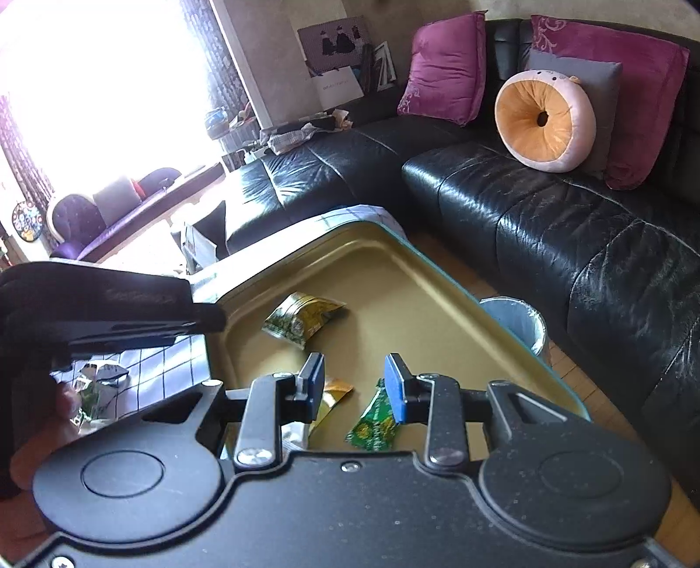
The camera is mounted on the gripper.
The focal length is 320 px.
Camera distance of the spot at (199,140), in m? Digits only.
2.30
Camera distance of the spot at (487,79), in m? Digits only.
1.18
Camera distance of the spot at (208,210), in m? Digits only.
1.61
Camera distance of the spot at (539,435), in m? Digits only.
0.06
Camera distance of the spot at (624,202), in m? Digits only.
0.58
Camera distance of the spot at (162,188), in m? Digits only.
2.16
Distance of the spot at (206,146) from the lens, in m? Digits only.
2.34
